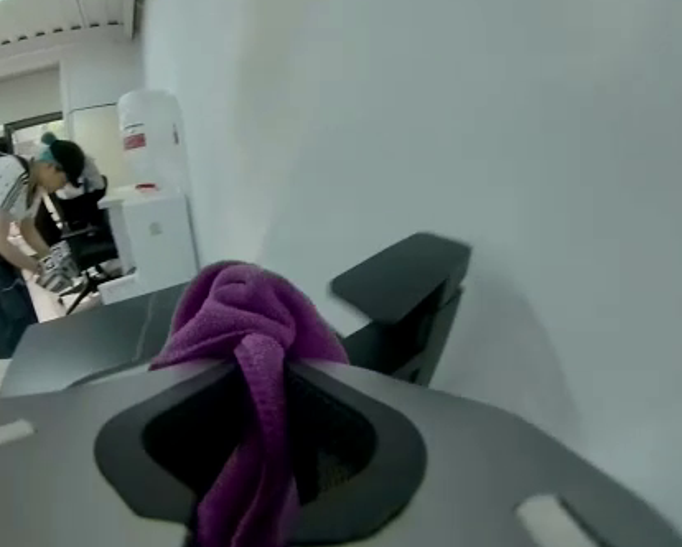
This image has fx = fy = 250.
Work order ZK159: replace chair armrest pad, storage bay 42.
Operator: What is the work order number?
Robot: ZK159
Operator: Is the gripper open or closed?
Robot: Can't tell; its jaws aren't clearly visible
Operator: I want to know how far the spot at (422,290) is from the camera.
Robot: 0.142 m
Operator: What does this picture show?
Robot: A purple cloth is draped through an opening in a grey and black object beside a pale wall, with a person in a cap bending over in the background near an office chair.
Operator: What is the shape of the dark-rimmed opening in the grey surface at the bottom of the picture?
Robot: Roughly oval with angled corners
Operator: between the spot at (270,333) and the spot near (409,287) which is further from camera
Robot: the spot near (409,287)
